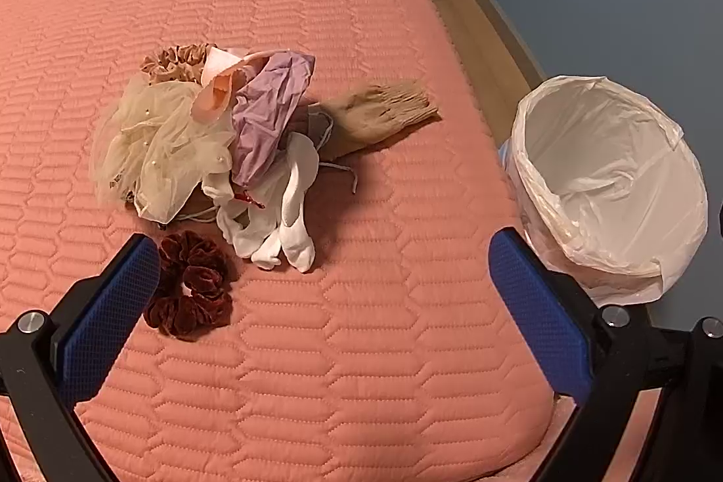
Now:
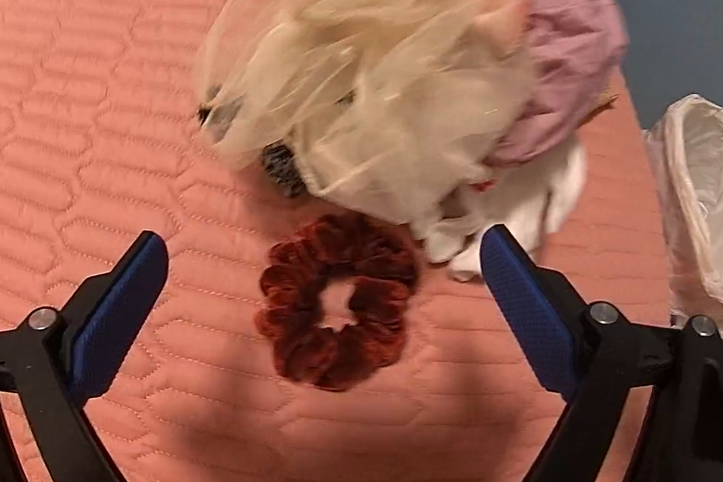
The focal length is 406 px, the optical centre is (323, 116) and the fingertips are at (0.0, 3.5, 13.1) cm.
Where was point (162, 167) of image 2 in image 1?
[100, 224]
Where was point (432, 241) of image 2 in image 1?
[238, 244]
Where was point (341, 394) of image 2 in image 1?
[192, 343]
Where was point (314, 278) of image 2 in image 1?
[166, 271]
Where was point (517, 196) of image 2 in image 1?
[273, 207]
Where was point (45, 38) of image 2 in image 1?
[36, 160]
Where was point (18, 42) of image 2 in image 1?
[20, 164]
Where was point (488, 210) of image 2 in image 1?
[267, 219]
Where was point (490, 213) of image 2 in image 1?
[268, 221]
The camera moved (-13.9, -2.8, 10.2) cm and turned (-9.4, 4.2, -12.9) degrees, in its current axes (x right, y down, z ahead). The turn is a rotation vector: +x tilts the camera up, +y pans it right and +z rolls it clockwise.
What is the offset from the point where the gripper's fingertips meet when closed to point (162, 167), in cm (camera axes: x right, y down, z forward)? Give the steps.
Match in image 1: (100, 224)
Lens distortion: too large to triangulate
Depth by eye ≈ 17.9 cm
Right of the camera ≈ -7.6 cm
Down from the camera ≈ 2.4 cm
From the fingertips = (right, down, depth) - fingertips = (-7.6, 2.4, 17.9) - (0.0, 3.5, 13.1) = (-7.6, -1.1, 4.8) cm
Is that point where the fingertips would close? no
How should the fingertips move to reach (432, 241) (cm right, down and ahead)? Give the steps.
Match in image 1: (238, 244)
Lens distortion: small
With the camera's turn undone = (238, 244) rotated by (9.4, -4.2, 12.9) degrees = (191, 151)
Shift in x = 191 - 432 = -241 px
Pixels from centre = 191 - 323 = -132 px
Depth = (focal length * move right - pixels from centre * move ahead) / shift = (406 * (-13.9) - (-132) * 10.2) / (-241) = (-5643.4 - (-1346.4)) / (-241) = -4297 / (-241) = 17.8 cm
Right of the camera ≈ 5.1 cm
Down from the camera ≈ 5.8 cm
From the fingertips = (right, down, depth) - fingertips = (5.1, 5.8, 17.8) - (0.0, 3.5, 13.1) = (5.1, 2.3, 4.7) cm
Is that point where the fingertips would close? no
